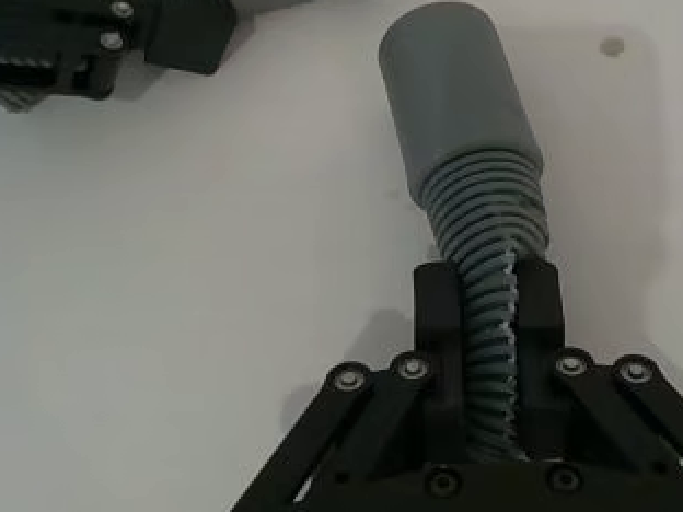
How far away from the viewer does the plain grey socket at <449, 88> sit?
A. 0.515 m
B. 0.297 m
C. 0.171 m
C
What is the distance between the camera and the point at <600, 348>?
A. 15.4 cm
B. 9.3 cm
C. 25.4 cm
A
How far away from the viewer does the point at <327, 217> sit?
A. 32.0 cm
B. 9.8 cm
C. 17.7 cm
C
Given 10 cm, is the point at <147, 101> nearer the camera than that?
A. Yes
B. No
B
